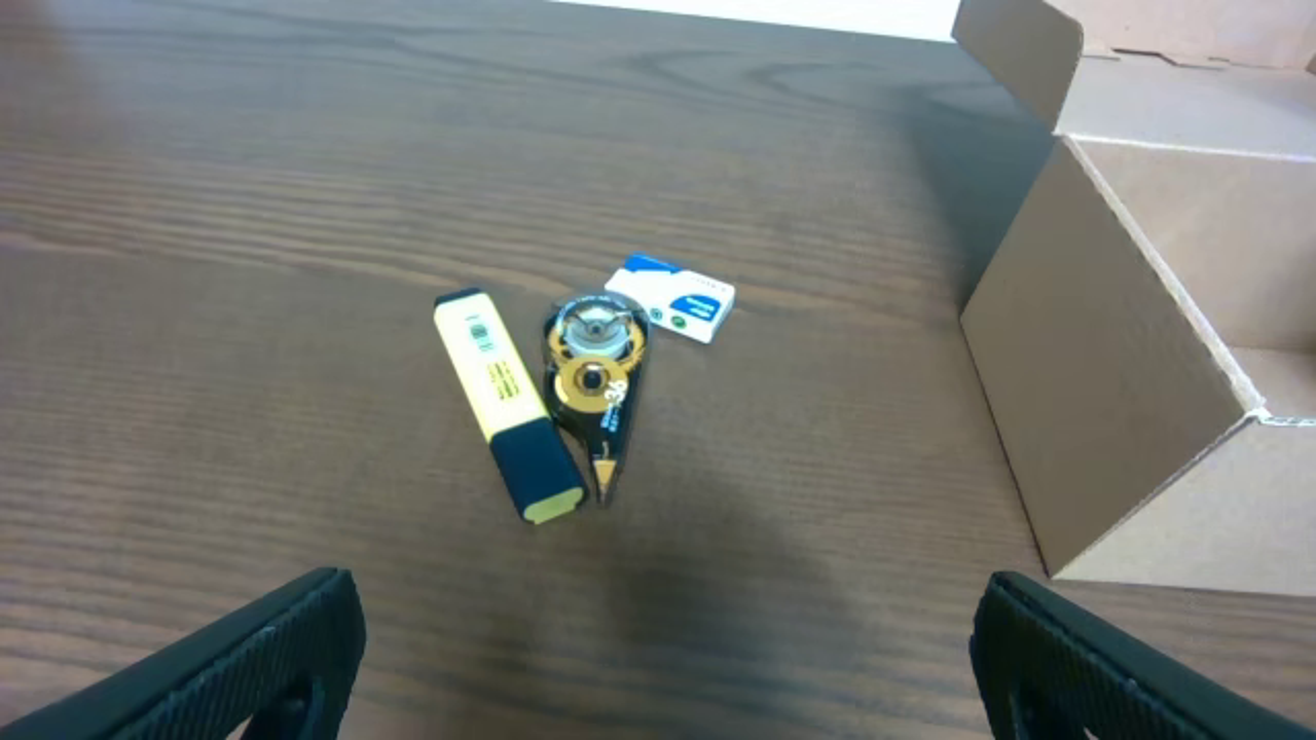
### Let's figure out how wide the yellow highlighter at pixel (541, 475) is.
2.4 centimetres.

### What's the camera's distance to the yellow highlighter at pixel (541, 475)?
23.5 centimetres.

### distance the cardboard box at pixel (1140, 315) and the yellow highlighter at pixel (541, 475)
19.7 centimetres.

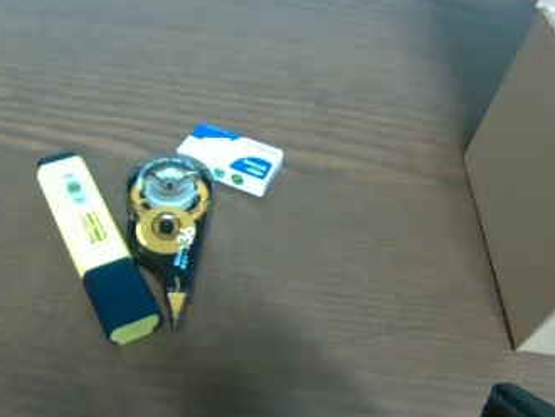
### What's the camera's distance to the yellow highlighter at pixel (125, 305)?
23.5 centimetres.

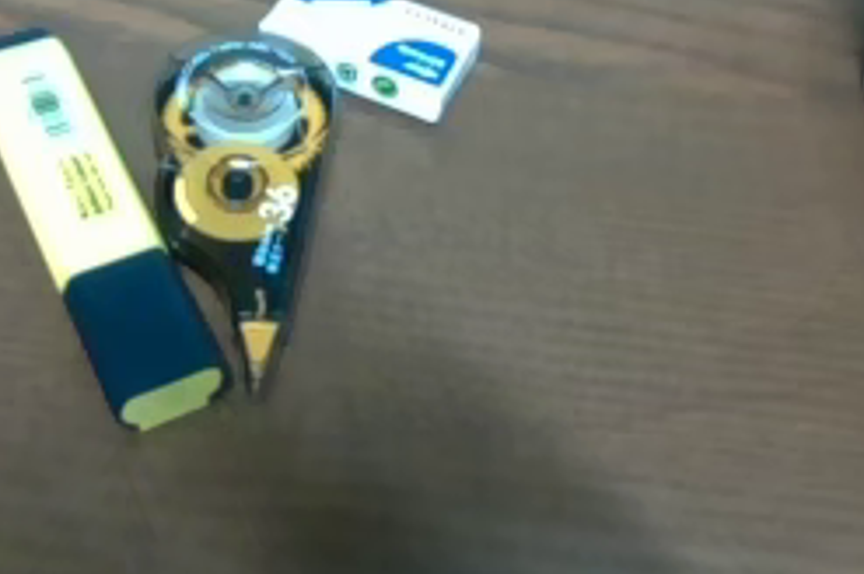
### What's the camera's distance to the yellow highlighter at pixel (152, 348)?
23.5 centimetres.

